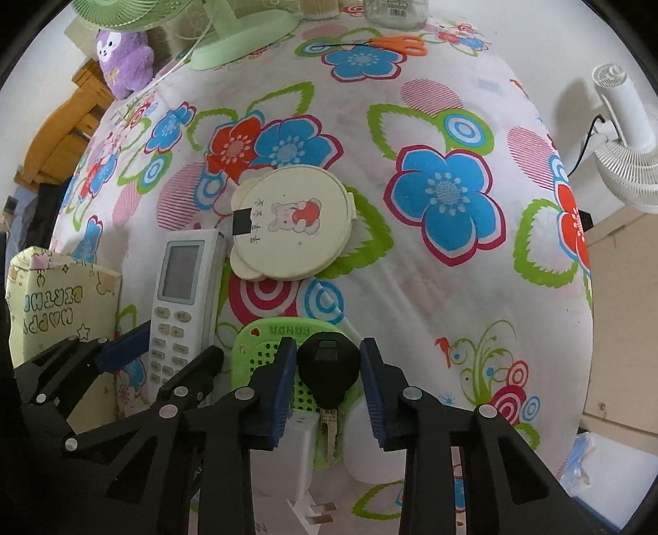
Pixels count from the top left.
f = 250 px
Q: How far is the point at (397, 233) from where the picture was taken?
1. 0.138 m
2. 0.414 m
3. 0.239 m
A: 1
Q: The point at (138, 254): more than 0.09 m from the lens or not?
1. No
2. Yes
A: 2
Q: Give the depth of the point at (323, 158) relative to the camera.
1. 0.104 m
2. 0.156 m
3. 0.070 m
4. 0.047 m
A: 2
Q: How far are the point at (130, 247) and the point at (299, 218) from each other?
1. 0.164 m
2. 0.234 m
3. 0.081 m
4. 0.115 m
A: 1
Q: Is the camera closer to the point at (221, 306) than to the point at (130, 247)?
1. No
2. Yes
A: 2
